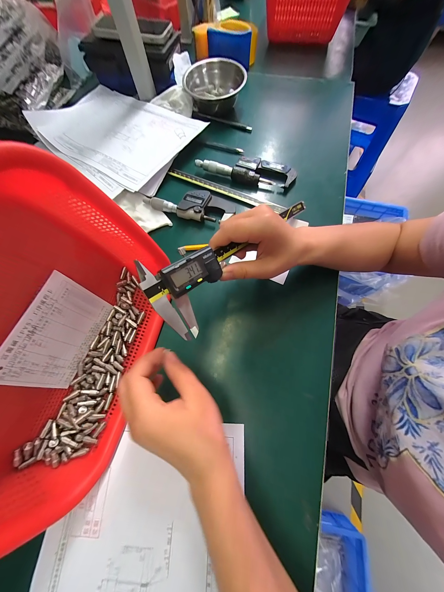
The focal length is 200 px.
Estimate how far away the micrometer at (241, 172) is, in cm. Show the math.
Endpoints: (196, 165), (296, 175)
Real span ≈ 19.0 cm
Span in the image = √((296 - 196)² + (175 - 165)²) = 100 px
Distance = focal length × real span / span in the image = 200 × 19.0 / 100 = 38.0 cm
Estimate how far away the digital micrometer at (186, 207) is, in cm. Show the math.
Endpoints: (144, 202), (221, 202)
Real span ≈ 13.1 cm
Span in the image = 221 - 144 = 77 px
Distance = focal length × real span / span in the image = 200 × 13.1 / 77 = 34.0 cm
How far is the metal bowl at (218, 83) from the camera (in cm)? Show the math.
Endpoints: (182, 80), (247, 80)
Real span ≈ 14.0 cm
Span in the image = 247 - 182 = 65 px
Distance = focal length × real span / span in the image = 200 × 14.0 / 65 = 43.1 cm
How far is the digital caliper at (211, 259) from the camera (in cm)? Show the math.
Endpoints: (136, 268), (304, 209)
Real span ≈ 21.9 cm
Span in the image = √((304 - 136)² + (268 - 209)²) = 178 px
Distance = focal length × real span / span in the image = 200 × 21.9 / 178 = 24.6 cm
